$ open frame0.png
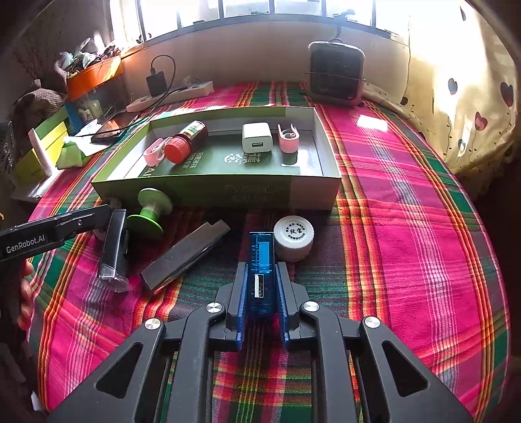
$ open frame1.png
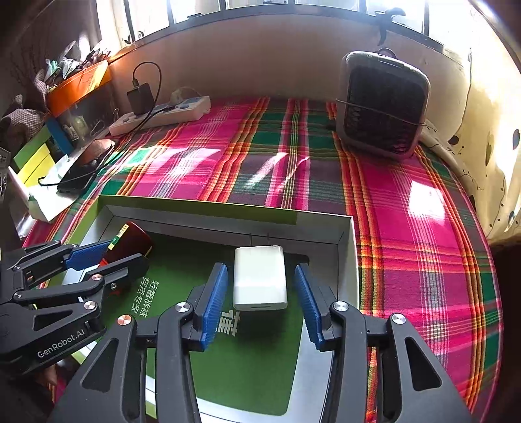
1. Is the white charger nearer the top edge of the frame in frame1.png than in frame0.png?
no
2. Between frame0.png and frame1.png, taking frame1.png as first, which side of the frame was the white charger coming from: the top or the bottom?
the bottom
